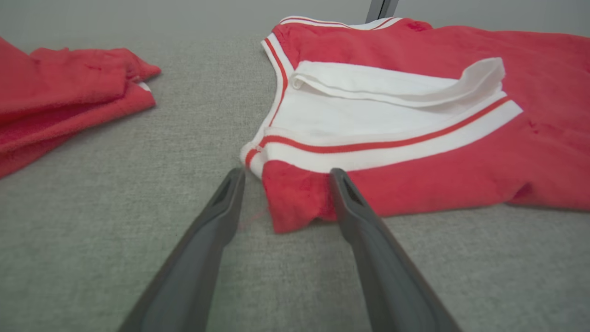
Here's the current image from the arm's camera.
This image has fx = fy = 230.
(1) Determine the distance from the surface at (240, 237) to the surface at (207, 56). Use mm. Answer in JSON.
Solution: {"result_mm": 170}
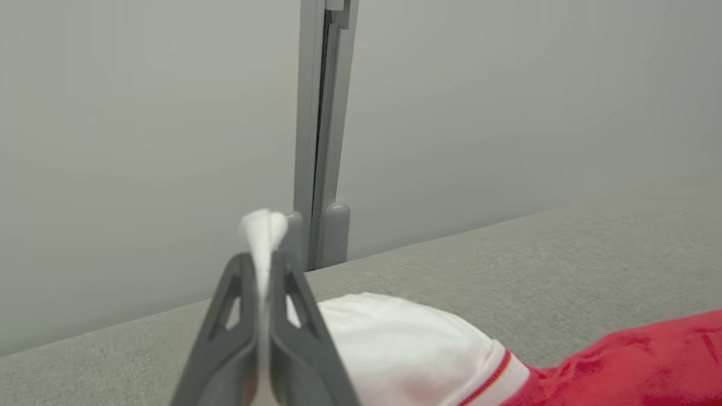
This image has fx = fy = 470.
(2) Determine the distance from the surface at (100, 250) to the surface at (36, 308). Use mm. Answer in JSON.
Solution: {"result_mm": 109}
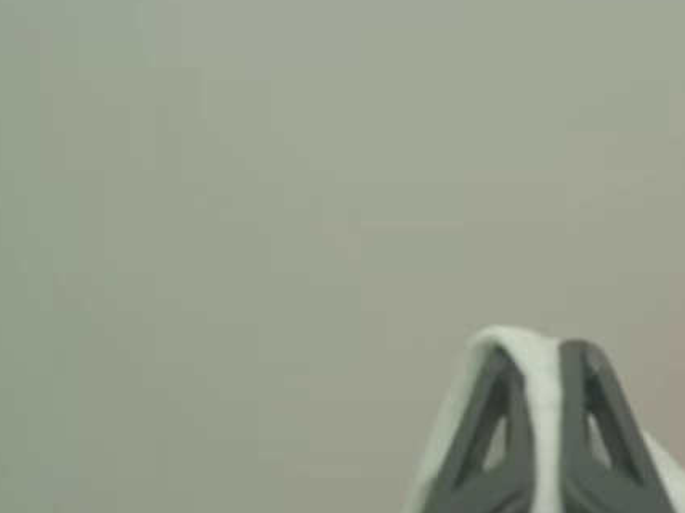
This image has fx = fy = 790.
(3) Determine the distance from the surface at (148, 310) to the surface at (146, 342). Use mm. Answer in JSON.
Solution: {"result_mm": 13}
